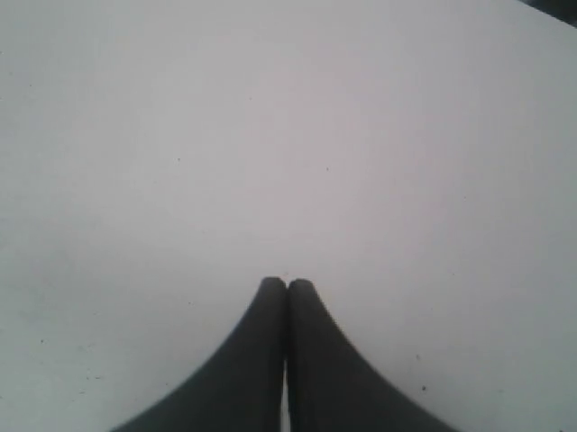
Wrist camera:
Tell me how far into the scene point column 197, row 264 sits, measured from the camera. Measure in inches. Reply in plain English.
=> In camera coordinates, point column 197, row 264 has a depth of 11.1 inches.
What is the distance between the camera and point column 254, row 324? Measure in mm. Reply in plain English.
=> Along the camera's viewing axis, point column 254, row 324 is 91 millimeters out.
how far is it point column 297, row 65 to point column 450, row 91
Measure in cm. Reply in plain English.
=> In the real scene, point column 297, row 65 and point column 450, row 91 are separated by 12.6 centimeters, point to point.
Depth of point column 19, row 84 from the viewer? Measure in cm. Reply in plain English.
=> Point column 19, row 84 is at a depth of 29.1 centimeters.
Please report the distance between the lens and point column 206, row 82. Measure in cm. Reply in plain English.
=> The depth of point column 206, row 82 is 31.9 centimeters.
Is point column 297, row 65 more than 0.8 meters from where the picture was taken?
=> No
